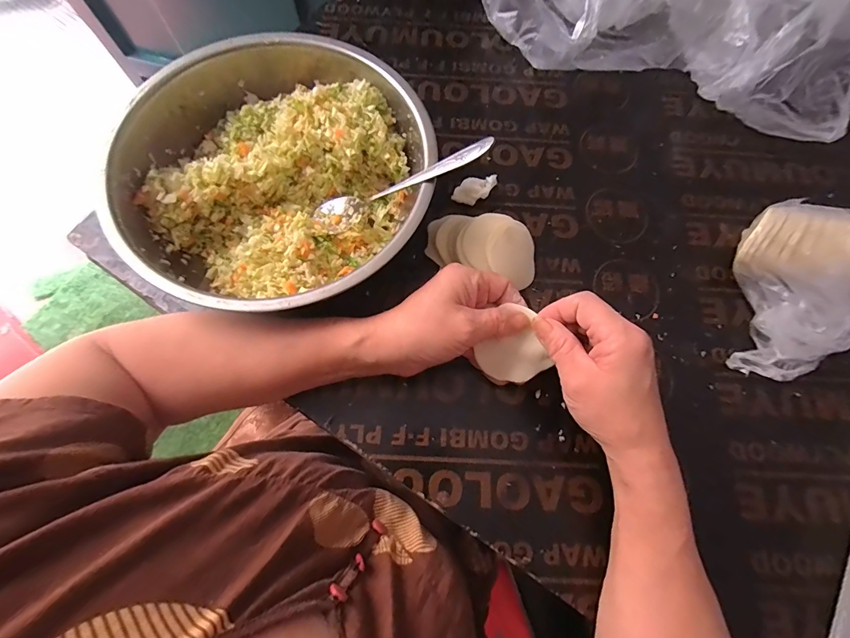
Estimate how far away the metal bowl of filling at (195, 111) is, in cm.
33.3
